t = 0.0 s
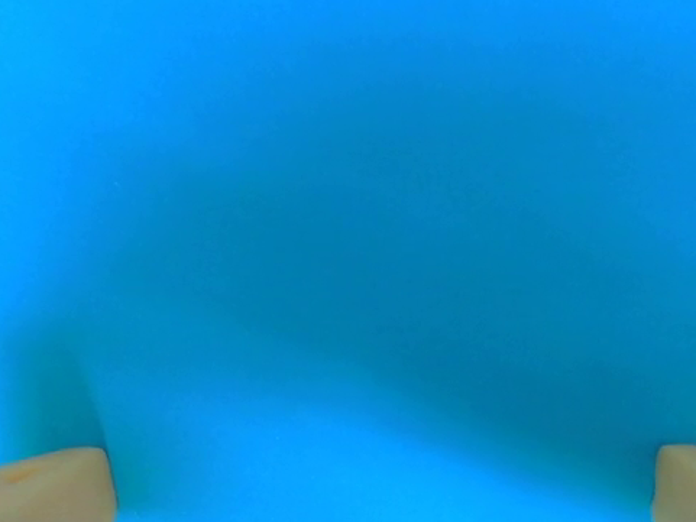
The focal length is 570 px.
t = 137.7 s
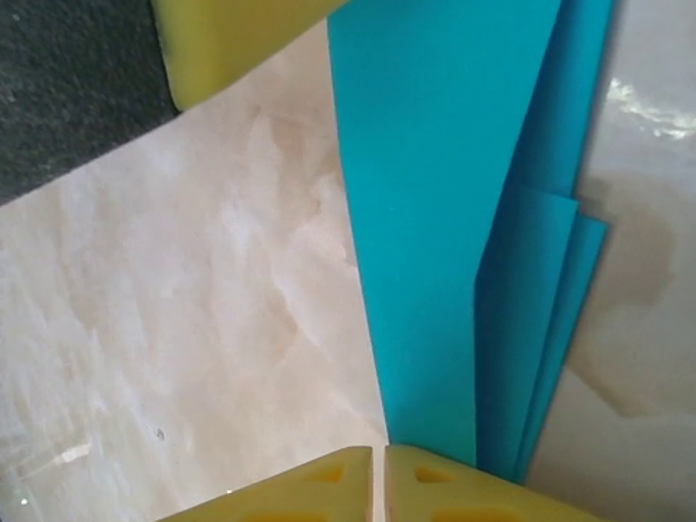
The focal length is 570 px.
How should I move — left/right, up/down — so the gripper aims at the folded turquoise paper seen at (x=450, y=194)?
Right by 1.0 cm, up by 4.4 cm.

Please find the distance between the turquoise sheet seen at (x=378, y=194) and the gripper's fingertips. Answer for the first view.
4.7 cm.

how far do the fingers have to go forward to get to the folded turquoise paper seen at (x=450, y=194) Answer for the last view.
1.1 cm.

